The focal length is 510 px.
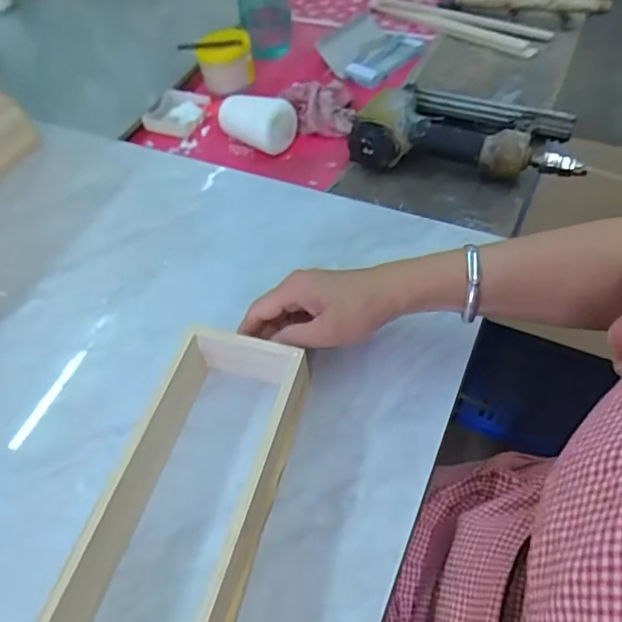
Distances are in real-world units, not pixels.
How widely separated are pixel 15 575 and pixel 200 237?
13.39 inches

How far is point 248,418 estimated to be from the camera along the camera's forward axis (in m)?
0.432

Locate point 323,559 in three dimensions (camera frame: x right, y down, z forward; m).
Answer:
(0.009, 0.176, 0.362)

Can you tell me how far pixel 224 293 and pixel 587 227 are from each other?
0.321 meters

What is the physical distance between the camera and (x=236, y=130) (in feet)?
2.163

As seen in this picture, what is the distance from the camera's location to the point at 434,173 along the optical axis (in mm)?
593

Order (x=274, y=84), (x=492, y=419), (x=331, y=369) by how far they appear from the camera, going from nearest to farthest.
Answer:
1. (x=331, y=369)
2. (x=274, y=84)
3. (x=492, y=419)

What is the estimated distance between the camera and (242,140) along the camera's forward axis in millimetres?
665

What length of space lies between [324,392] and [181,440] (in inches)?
5.01

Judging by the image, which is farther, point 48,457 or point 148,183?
point 148,183

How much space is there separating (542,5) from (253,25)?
17.23 inches

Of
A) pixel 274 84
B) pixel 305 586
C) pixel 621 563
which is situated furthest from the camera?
pixel 274 84

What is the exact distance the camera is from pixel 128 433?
1.407 feet

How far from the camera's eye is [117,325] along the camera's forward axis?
19.84 inches

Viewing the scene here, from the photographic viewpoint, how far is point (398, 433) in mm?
416

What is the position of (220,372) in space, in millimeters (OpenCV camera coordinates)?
(-80, 55, 457)

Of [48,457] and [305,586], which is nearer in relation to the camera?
[305,586]

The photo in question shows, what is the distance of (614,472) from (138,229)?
51.5cm

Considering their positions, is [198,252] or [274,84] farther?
[274,84]

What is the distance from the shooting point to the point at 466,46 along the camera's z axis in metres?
0.767

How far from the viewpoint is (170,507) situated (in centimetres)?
40.0

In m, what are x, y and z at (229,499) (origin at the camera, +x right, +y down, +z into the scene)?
(-0.062, 0.144, 0.391)

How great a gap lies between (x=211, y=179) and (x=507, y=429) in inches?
32.09
